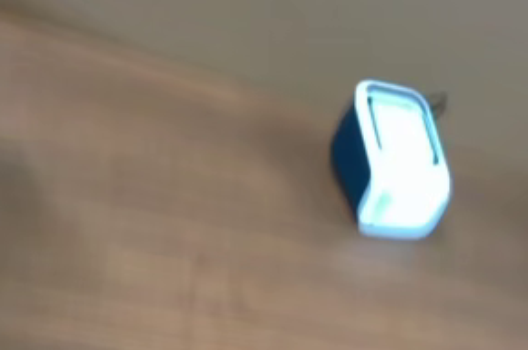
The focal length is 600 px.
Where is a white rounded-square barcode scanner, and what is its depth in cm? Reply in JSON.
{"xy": [390, 164], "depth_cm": 52.4}
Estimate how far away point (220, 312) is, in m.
0.416
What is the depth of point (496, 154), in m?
0.748
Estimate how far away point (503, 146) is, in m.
0.739
